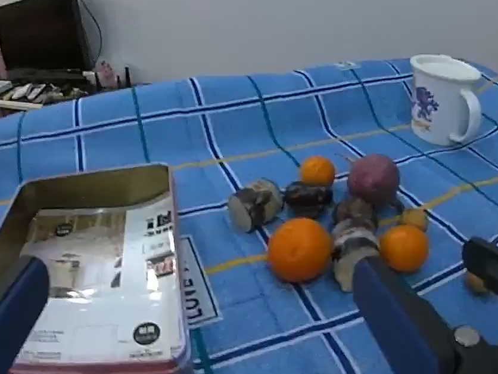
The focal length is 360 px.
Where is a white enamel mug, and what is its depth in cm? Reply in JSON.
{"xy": [446, 107], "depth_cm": 36.4}
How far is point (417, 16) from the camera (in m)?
1.07
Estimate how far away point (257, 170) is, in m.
0.39
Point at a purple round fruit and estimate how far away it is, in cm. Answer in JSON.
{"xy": [373, 176], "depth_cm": 28.6}
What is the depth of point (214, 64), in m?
1.57
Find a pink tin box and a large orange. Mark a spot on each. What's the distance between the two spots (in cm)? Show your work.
Pink tin box: pixel (112, 336), depth ≈ 22.3 cm
Large orange: pixel (300, 247), depth ≈ 23.8 cm
Offset across the image ≈ 14.3 cm
Depth offset = 23.8 − 22.3 = 1.5 cm
Straight-line distance = √(offset across the image² + depth offset²) = √(14.3² + 1.5²) = 14.4 cm
